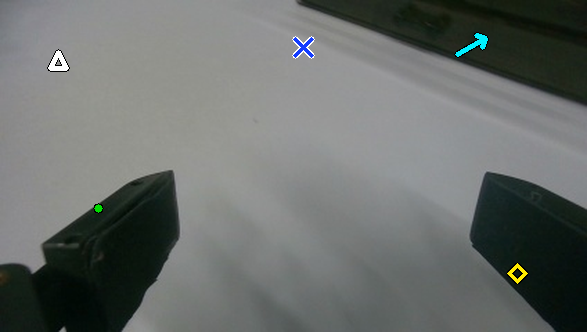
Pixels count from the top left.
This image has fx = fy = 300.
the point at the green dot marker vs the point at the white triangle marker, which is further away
Of the point at the green dot marker and the point at the white triangle marker, the camera is farther from the point at the white triangle marker.
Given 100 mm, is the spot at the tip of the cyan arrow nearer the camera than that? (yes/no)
No
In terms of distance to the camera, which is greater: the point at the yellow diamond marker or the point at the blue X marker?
Between the point at the yellow diamond marker and the point at the blue X marker, the one lying at greater depth is the point at the blue X marker.
